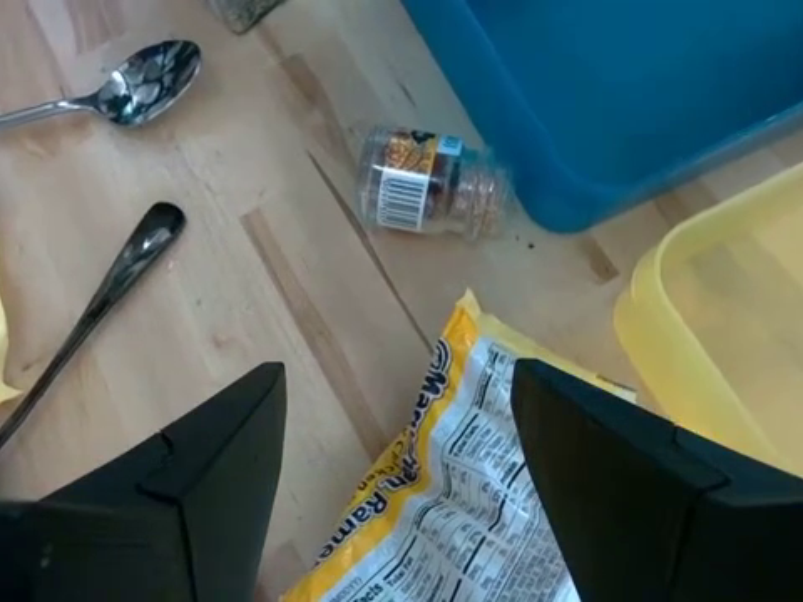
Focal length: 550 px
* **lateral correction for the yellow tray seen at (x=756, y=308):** right
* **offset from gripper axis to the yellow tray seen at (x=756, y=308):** right: 15 centimeters, down: 3 centimeters
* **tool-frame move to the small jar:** right: 2 centimeters, up: 2 centimeters, forward: 12 centimeters
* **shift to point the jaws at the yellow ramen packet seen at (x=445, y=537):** right: 2 centimeters, down: 7 centimeters
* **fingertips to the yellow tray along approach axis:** 11 centimeters
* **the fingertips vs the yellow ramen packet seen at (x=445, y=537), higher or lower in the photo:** higher
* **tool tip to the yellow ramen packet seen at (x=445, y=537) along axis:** 4 centimeters
